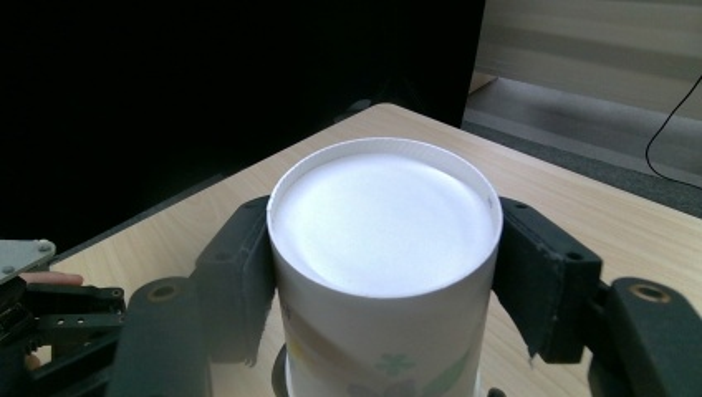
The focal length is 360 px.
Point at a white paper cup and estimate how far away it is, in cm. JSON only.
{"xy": [386, 210], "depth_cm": 8.7}
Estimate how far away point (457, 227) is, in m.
0.082
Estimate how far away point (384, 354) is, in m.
0.074
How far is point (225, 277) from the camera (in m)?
0.068
